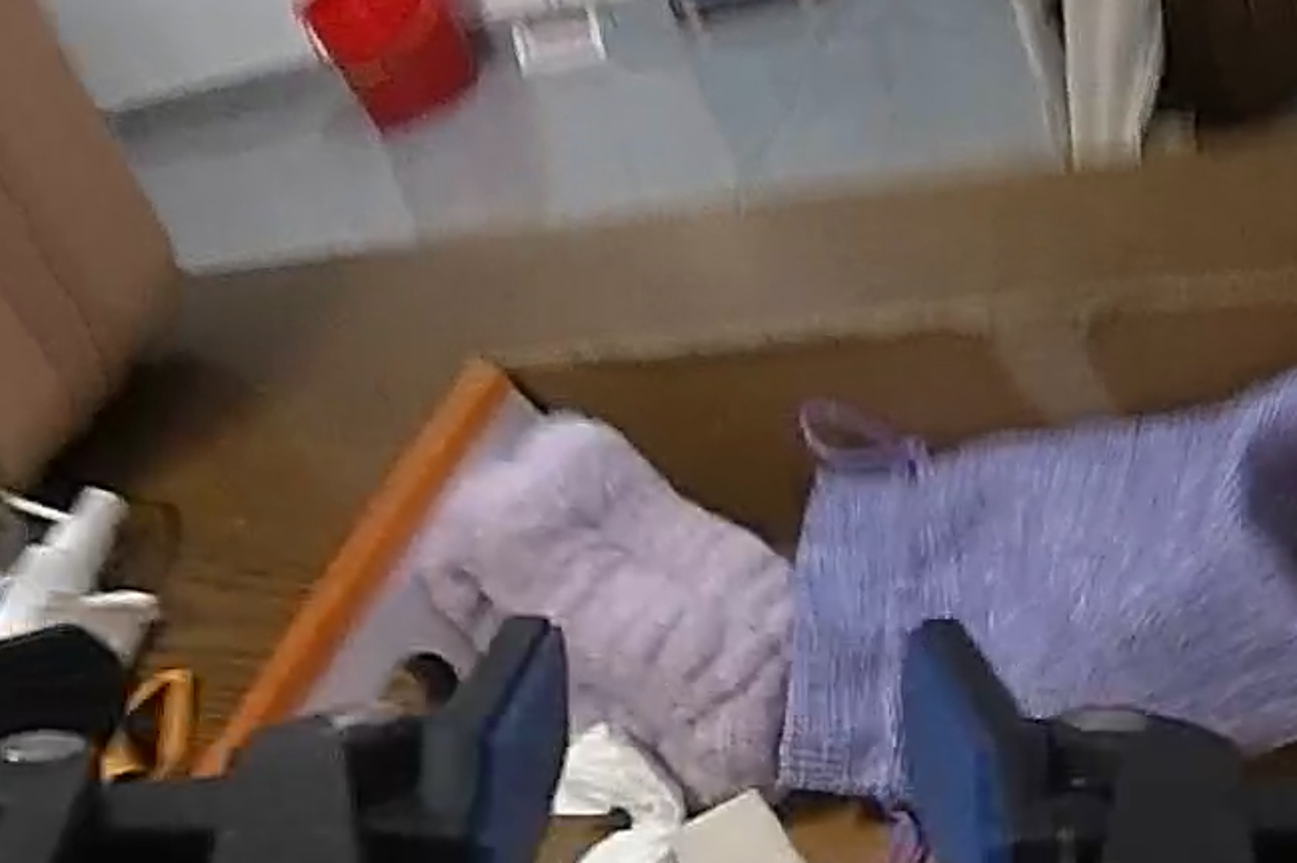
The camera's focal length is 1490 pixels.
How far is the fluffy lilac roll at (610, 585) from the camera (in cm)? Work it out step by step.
True size ≈ 9.0 cm
Edges: (459, 480), (784, 706)
Size in the image = √((784 - 459)² + (706 - 480)²) = 396 px
Depth = focal length · true size / size in the image = 1490 · 9.0 / 396 = 33.9 cm
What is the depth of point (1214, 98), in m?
0.962
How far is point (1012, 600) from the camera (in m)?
0.302
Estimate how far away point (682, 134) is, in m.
2.446
